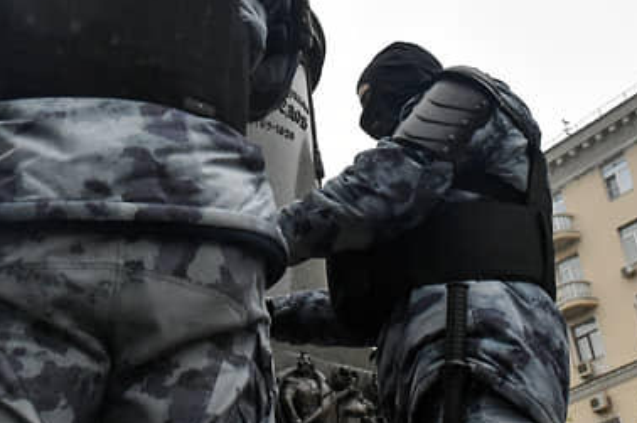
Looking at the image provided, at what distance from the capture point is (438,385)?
2534 mm

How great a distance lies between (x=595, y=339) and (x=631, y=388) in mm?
2404

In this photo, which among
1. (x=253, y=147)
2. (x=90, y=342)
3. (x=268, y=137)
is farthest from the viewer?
(x=268, y=137)

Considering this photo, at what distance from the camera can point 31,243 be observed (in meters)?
1.65

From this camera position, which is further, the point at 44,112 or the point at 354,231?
the point at 354,231

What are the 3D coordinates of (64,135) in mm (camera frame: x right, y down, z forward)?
(-501, -150, 1765)

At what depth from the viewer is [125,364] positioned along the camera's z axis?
1.67 metres

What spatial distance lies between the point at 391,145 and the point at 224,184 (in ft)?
2.98

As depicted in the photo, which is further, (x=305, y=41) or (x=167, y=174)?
(x=305, y=41)

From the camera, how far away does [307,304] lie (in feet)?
10.0

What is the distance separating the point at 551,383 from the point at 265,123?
3.08 meters

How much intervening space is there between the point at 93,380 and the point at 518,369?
1281 mm

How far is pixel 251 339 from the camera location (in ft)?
5.86

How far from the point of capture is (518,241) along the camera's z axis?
2.76m

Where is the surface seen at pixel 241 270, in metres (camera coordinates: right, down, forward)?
(-0.15, 0.12, 1.79)

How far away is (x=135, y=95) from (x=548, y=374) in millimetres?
1442

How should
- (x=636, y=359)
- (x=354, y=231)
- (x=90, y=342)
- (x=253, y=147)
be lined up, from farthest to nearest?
1. (x=636, y=359)
2. (x=354, y=231)
3. (x=253, y=147)
4. (x=90, y=342)

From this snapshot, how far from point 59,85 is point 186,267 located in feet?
1.58

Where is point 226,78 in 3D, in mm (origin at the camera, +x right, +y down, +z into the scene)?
(-210, -305, 2030)

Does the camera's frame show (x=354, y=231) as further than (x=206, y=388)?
Yes

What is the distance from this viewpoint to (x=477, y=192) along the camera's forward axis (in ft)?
9.33

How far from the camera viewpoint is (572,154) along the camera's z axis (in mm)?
33197

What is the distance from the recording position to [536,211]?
288 cm
